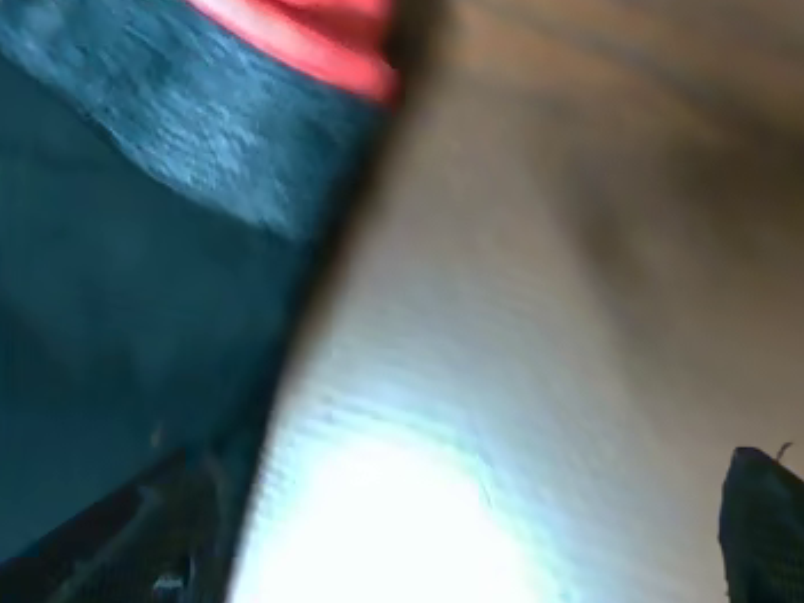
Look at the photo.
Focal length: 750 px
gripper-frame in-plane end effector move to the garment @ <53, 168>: left 11.8 cm, then up 0.2 cm
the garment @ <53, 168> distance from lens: 20.7 cm
